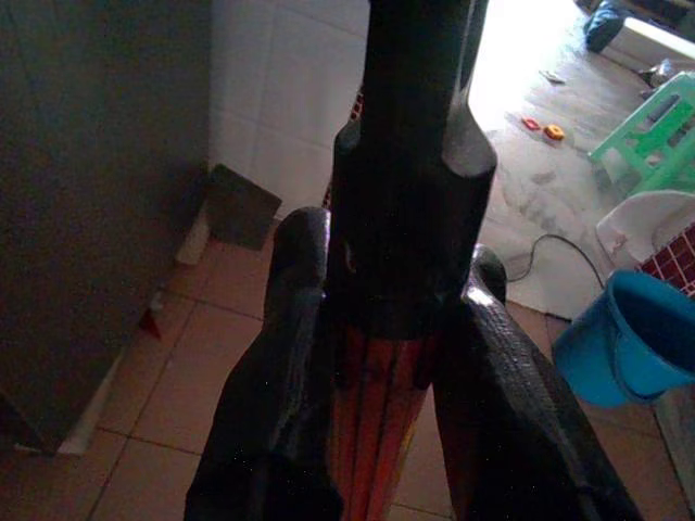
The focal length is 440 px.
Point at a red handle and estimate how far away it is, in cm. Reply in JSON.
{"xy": [375, 424], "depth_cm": 9.0}
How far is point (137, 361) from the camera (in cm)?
73.0
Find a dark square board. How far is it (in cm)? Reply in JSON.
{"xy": [241, 205], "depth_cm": 92.0}
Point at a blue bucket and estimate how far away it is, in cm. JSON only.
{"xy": [630, 347], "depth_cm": 83.8}
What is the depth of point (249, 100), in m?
0.820
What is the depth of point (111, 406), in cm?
67.8
